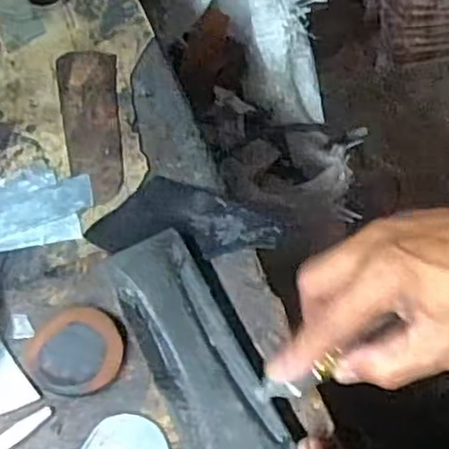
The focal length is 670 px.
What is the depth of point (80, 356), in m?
0.380
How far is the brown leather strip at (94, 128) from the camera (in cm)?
49.8
